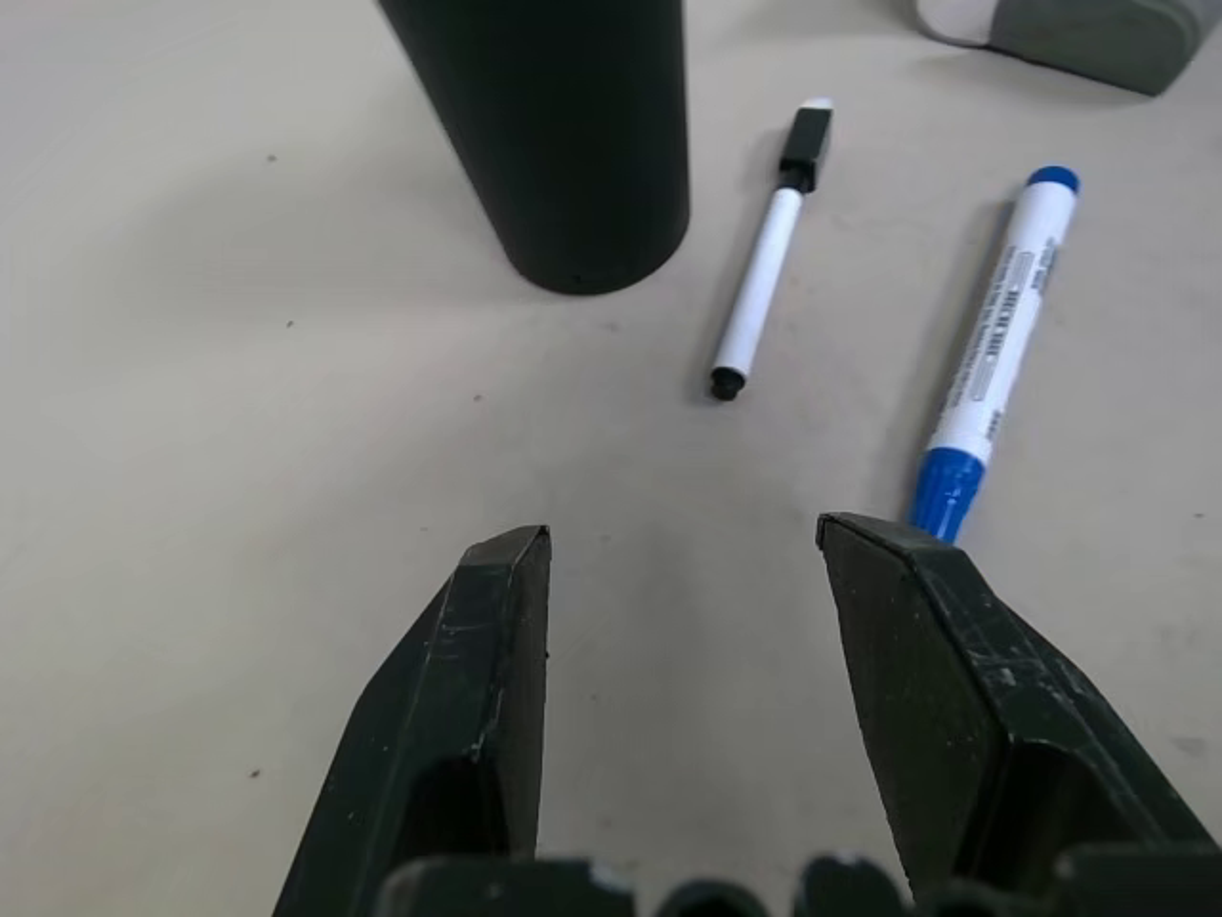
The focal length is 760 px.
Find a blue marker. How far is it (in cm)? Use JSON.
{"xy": [961, 447], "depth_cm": 15.0}
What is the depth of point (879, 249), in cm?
18.1
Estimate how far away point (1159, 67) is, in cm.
19.3
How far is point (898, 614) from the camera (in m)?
0.079
